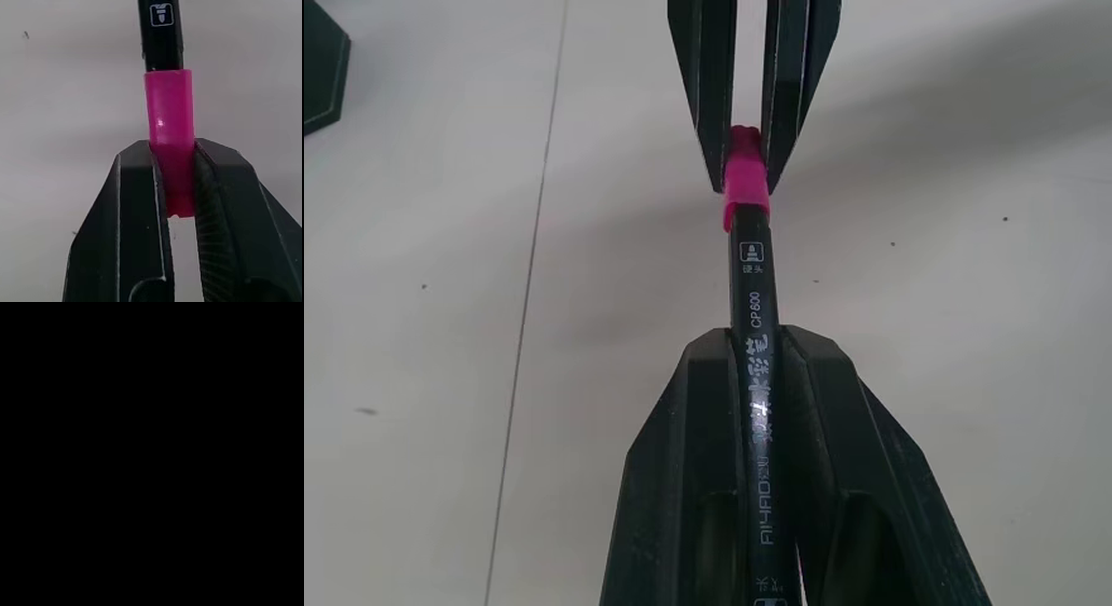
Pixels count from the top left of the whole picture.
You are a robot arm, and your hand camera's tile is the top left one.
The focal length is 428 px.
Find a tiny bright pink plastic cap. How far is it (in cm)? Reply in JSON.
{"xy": [167, 131], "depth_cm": 9.4}
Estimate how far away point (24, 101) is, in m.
0.208
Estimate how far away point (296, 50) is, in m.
0.236
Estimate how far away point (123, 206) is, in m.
0.072
